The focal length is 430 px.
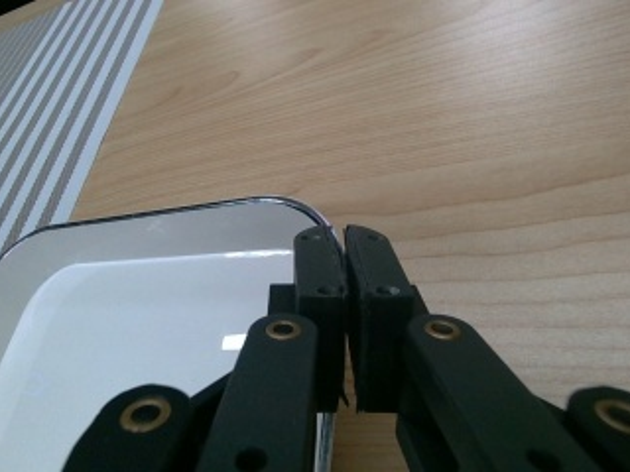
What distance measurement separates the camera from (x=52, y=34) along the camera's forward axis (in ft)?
1.314

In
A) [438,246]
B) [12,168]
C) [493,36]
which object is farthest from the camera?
[12,168]

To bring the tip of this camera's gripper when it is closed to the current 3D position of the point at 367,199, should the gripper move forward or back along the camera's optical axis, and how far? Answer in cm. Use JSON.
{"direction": "forward", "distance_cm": 5.5}

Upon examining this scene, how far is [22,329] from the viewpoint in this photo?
0.581ft

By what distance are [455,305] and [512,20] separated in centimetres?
13.6

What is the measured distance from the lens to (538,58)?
17.4 cm

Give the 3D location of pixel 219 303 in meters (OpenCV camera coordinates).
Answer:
(-0.034, 0.024, 0.152)

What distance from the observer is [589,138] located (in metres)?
0.148

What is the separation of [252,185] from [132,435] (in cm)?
15.1

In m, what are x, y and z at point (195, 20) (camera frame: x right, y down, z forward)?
(-0.086, -0.155, 0.303)

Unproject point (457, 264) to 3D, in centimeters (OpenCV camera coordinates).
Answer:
(4.7, 0.9, 14.2)

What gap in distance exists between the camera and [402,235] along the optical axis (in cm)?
15.5

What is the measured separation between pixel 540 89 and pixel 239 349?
0.147 metres

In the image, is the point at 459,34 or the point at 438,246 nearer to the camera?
the point at 438,246

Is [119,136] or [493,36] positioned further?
[119,136]

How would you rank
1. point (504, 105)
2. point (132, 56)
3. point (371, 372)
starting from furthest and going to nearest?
point (132, 56), point (504, 105), point (371, 372)

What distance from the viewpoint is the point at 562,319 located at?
4.82 inches

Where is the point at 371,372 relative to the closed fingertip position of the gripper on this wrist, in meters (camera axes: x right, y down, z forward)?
(0.005, 0.018, -0.036)

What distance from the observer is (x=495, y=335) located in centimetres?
12.7

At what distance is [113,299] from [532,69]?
0.626 ft

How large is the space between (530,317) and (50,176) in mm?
277

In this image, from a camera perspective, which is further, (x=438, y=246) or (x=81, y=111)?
(x=81, y=111)

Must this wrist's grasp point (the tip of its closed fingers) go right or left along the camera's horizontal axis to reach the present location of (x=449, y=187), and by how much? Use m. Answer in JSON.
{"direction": "right", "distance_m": 0.044}

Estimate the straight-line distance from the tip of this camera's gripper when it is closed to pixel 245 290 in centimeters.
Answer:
5.1

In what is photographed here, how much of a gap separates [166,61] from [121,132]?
64 millimetres

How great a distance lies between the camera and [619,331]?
0.381ft

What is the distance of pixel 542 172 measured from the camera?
148 mm
